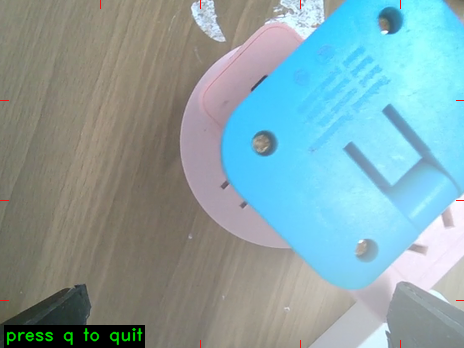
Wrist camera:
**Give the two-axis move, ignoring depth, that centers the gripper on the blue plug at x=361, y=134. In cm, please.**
right by 3 / up by 5

